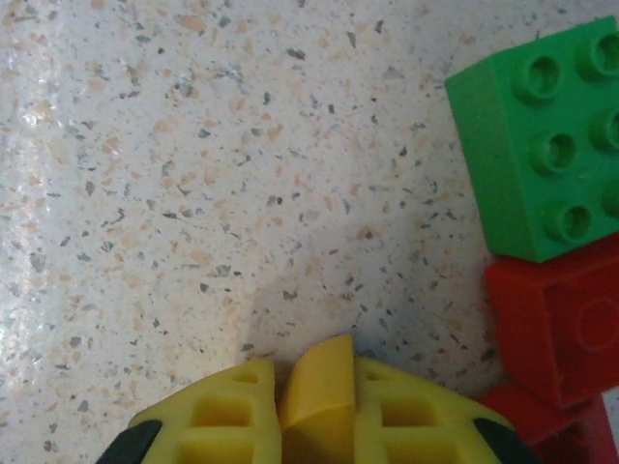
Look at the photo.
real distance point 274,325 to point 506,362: 6 centimeters.
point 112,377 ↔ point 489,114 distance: 11 centimeters.
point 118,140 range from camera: 9 centimeters.
